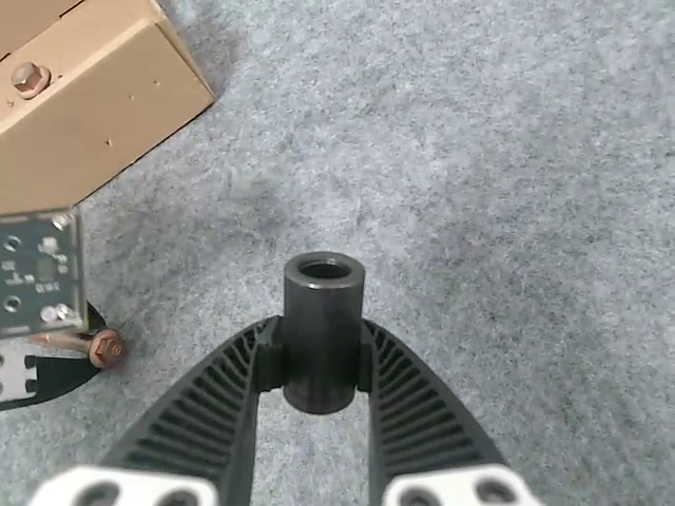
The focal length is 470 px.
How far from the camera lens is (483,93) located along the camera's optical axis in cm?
26.1

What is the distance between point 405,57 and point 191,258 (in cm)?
17.2

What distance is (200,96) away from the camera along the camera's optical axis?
0.297 meters

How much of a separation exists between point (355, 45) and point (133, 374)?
23.1 cm

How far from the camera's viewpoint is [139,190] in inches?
11.78

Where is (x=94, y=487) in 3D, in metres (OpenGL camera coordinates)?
(-0.038, -0.035, -0.071)

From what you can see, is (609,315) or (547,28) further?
(547,28)

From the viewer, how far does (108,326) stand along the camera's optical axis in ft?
0.870

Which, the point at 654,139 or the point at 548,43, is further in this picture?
the point at 548,43

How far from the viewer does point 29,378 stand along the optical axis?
208 mm

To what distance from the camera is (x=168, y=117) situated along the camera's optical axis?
0.296m

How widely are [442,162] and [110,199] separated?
20.7 cm

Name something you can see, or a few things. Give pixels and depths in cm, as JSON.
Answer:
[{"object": "black sleeve", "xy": [324, 317], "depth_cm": 11.3}]

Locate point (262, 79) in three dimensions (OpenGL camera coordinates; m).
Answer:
(-0.055, 0.112, -0.307)

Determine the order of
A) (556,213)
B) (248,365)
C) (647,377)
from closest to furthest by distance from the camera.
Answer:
1. (248,365)
2. (647,377)
3. (556,213)

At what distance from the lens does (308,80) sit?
296 millimetres

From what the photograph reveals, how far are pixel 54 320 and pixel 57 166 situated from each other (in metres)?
0.164

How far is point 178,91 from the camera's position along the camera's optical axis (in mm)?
286
